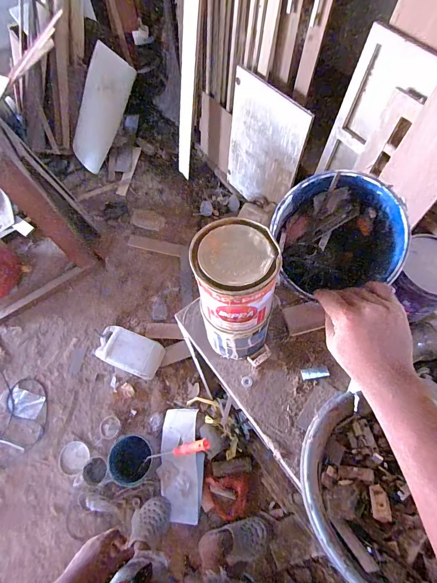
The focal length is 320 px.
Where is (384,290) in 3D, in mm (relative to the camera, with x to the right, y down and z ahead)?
(200, -1, 379)

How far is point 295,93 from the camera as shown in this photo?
1.40 meters

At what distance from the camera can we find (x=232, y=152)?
71.55 inches

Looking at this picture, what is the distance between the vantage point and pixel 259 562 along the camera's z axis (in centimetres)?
120.0

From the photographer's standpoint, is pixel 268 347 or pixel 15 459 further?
pixel 15 459

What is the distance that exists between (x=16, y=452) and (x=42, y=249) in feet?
3.59

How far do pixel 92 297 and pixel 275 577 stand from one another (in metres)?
1.51

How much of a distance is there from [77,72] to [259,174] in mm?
1399

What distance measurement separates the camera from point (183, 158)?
2.06m

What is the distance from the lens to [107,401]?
1.55m

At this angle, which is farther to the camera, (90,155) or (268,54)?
(90,155)

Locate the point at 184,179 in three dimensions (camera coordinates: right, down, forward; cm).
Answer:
(-23.2, -77.0, 216.1)

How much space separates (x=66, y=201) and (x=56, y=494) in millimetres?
1469

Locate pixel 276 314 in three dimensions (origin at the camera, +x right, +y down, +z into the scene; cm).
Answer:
(10.8, 4.3, 58.9)

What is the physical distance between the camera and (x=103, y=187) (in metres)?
2.15

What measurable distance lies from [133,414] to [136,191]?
139.3cm

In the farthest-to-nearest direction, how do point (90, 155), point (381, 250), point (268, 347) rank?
point (90, 155) → point (268, 347) → point (381, 250)

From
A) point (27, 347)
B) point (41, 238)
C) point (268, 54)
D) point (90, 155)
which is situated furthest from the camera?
point (90, 155)

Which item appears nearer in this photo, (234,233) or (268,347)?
(234,233)

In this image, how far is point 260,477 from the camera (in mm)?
1295

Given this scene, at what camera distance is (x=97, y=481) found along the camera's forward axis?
136.5cm

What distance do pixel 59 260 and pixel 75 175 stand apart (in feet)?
2.88

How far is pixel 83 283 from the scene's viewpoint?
181.8cm
